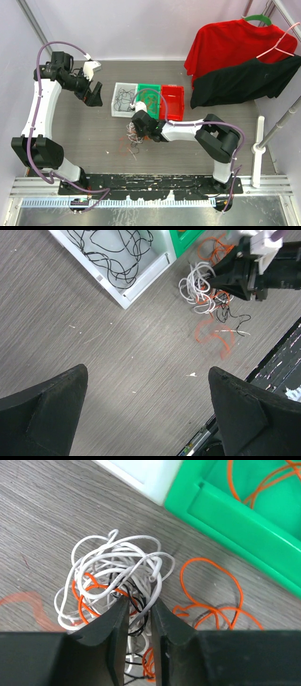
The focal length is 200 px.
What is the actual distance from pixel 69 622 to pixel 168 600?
88 mm

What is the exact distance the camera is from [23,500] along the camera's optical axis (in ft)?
0.561

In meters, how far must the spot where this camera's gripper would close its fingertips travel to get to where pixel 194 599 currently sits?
0.045

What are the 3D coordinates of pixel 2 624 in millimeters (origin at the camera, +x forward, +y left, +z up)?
(180, 136, -47)

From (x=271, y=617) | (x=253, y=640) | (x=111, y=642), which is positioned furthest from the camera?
(x=271, y=617)

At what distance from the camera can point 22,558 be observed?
0.174m

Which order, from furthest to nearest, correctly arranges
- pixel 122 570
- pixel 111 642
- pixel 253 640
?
pixel 122 570 > pixel 111 642 > pixel 253 640

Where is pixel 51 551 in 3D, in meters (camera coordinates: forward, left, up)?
(0.171, 0.085, 0.018)

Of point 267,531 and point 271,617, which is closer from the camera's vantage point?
point 267,531

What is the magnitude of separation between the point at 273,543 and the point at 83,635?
0.359 ft

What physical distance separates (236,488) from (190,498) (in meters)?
0.057

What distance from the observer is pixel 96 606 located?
6.49 inches

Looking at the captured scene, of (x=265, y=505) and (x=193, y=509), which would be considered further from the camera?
(x=265, y=505)

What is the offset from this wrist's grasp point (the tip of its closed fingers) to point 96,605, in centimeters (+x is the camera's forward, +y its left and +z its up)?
(1.7, 3.6, -0.7)

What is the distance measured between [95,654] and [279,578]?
119 millimetres

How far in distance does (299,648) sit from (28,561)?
0.634 ft

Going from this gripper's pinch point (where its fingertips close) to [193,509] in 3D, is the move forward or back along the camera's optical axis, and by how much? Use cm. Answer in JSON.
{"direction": "back", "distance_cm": 2.7}

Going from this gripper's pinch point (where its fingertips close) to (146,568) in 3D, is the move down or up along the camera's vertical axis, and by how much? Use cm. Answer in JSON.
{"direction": "up", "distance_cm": 2.3}

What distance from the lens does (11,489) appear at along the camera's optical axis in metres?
0.171

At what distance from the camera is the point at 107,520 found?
0.543 feet

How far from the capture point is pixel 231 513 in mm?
115

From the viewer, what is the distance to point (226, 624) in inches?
6.39

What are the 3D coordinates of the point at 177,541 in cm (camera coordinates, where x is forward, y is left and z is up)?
(16.2, -2.1, 2.5)

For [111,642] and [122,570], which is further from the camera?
[122,570]

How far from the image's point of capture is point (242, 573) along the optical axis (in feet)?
0.521

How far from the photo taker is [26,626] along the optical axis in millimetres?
178

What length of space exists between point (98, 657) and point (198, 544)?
12.2 cm
